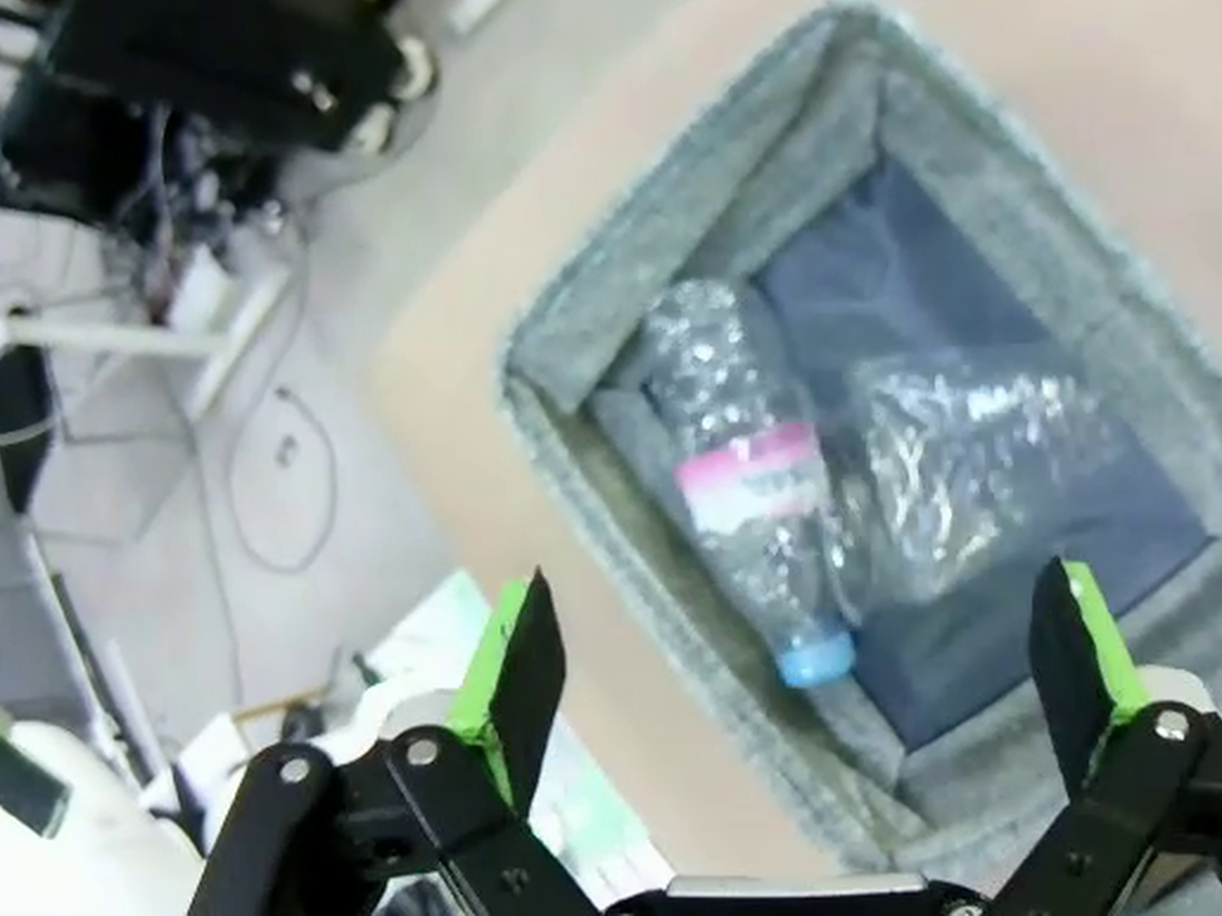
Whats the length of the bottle 17.5cm
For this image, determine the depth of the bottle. 33.2cm
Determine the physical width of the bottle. 5.6cm
